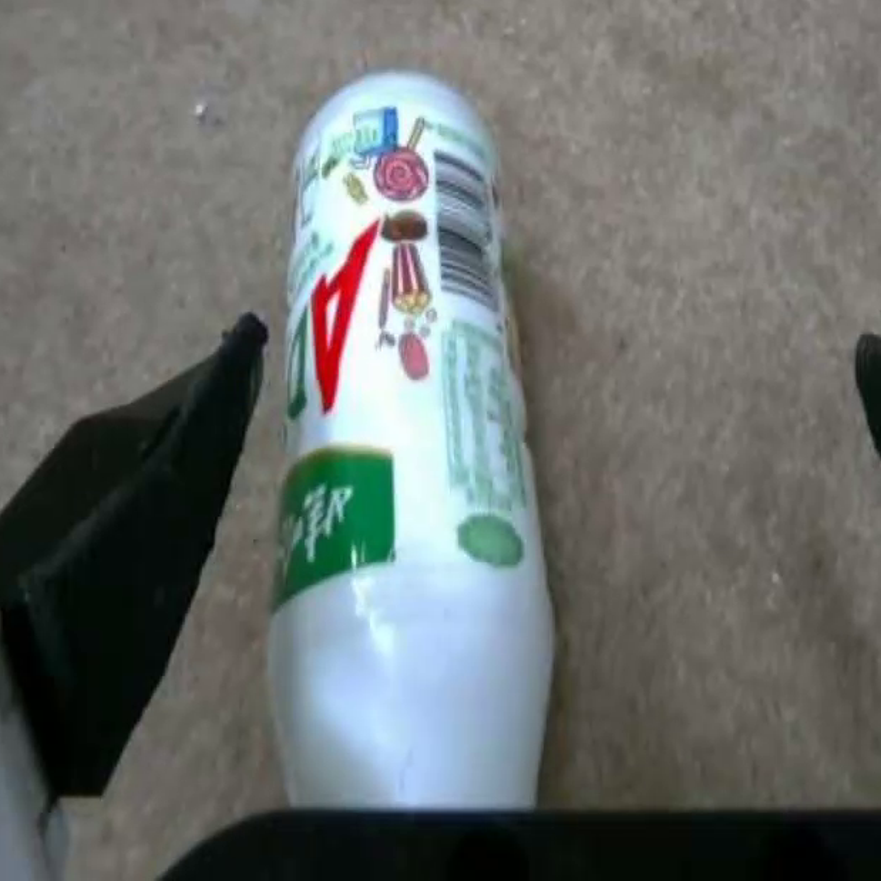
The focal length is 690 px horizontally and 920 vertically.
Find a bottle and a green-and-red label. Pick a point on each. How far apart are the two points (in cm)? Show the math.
Bottle: pixel (412, 612), depth ≈ 10.3 cm
Green-and-red label: pixel (336, 530), depth ≈ 10.8 cm
Gap in the image plane ≈ 1.5 cm
Depth gap = 10.8 - 10.3 = 0.5 cm
Total distance = sqrt(gap in the image plane^2 + depth gap^2) = sqrt(1.5^2 + 0.5^2) = 1.6 cm
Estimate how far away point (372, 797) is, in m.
0.097
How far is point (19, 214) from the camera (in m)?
0.186
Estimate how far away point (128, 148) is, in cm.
19.9
